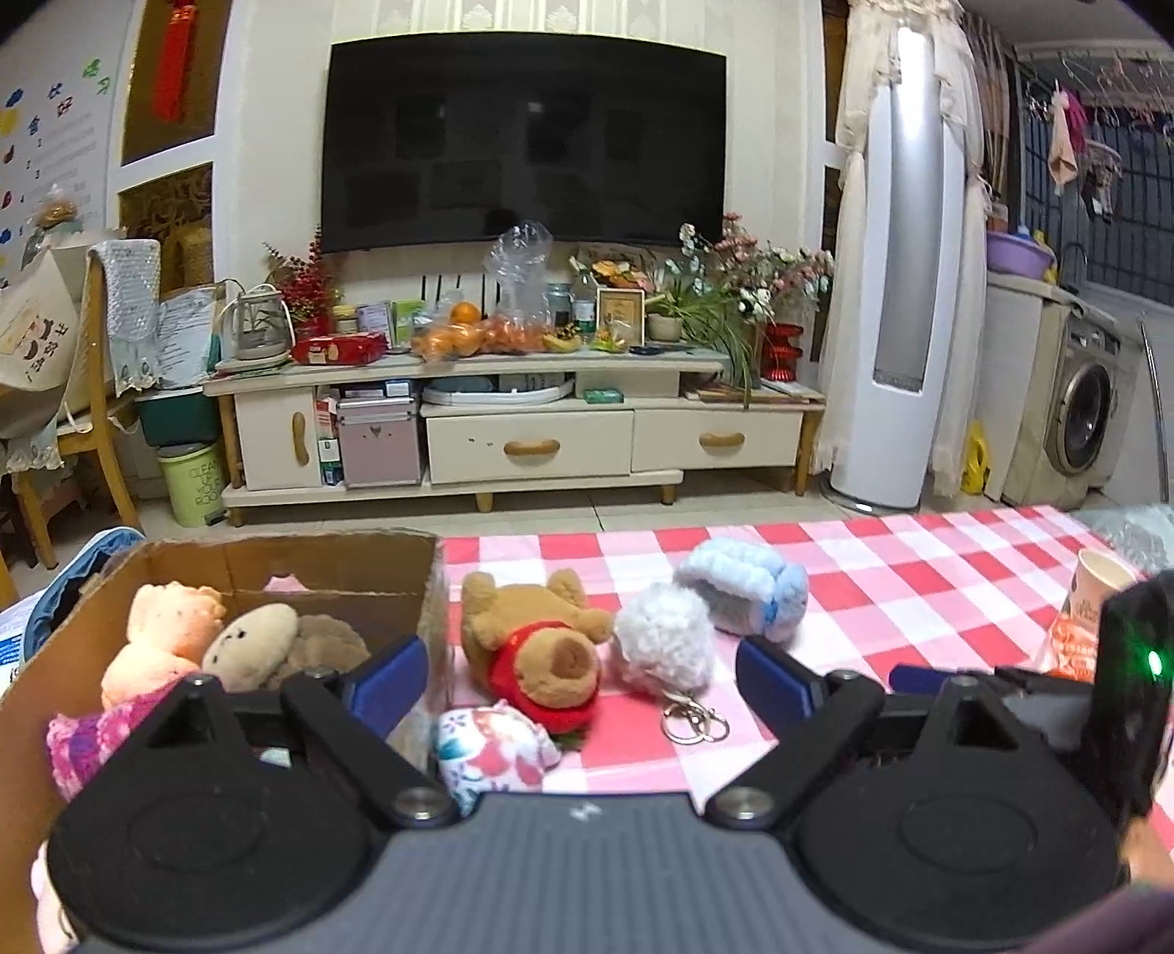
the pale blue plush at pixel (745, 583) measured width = 64 mm
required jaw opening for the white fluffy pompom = 61 mm
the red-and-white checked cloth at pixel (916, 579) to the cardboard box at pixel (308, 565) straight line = 493 mm
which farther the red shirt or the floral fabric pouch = the red shirt
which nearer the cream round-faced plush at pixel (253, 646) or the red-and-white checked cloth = the cream round-faced plush
